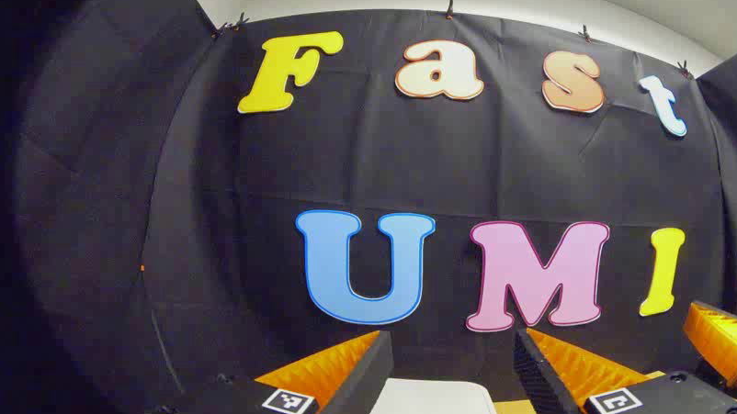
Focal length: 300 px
Can you tell me which is farther away, point (329, 55) or point (433, 218)?
1: point (433, 218)
2: point (329, 55)

2

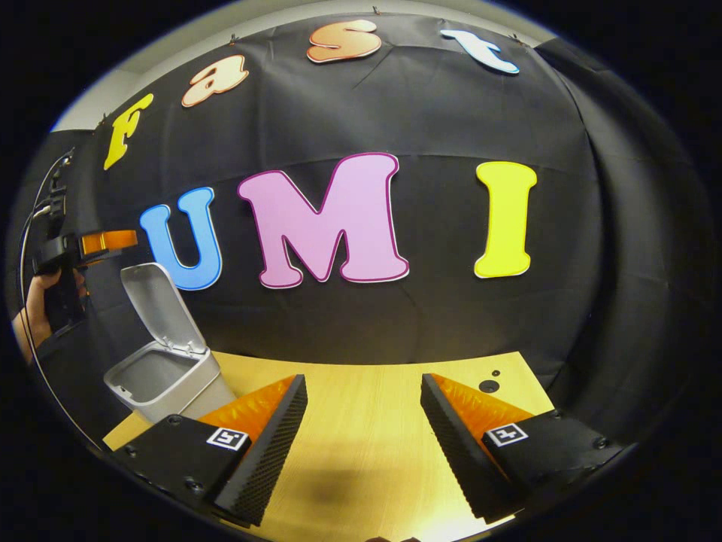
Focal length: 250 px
Can you tell me which is farther away, the wooden table at (358, 391) or point (389, 141)?
1: the wooden table at (358, 391)
2: point (389, 141)

1

